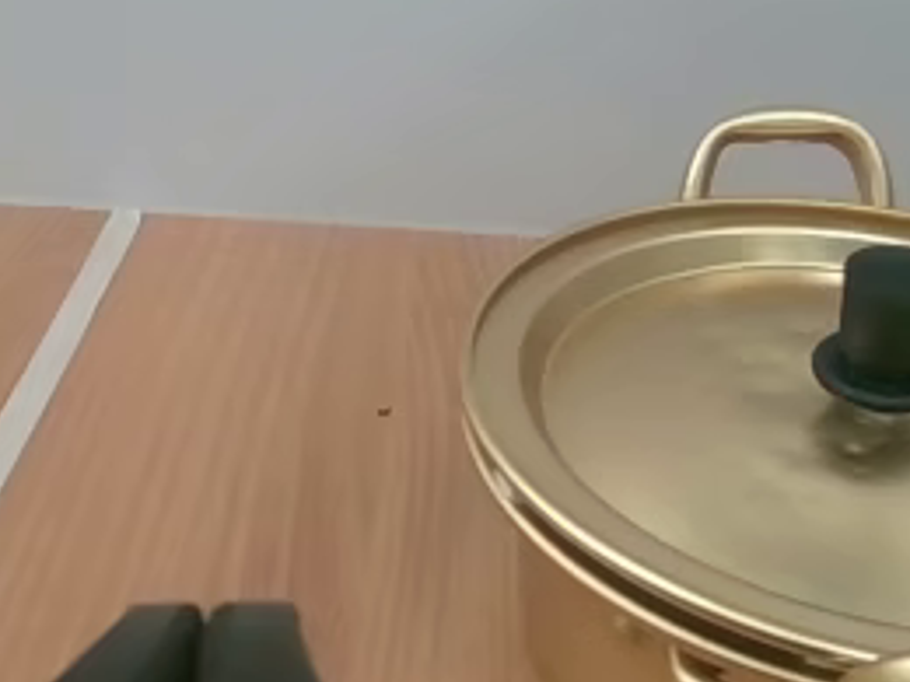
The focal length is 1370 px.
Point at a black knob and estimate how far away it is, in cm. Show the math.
Position in the image: (890, 323)
Edge pixels: (877, 411), (901, 245)
Apparent size = √((901 - 877)² + (411 - 245)²) = 168 px
Real size ≈ 3.4 cm
Depth = focal length · real size / apparent size = 1370 · 3.4 / 168 = 27.7 cm
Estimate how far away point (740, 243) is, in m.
0.333
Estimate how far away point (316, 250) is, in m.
0.504
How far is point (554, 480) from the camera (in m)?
0.257
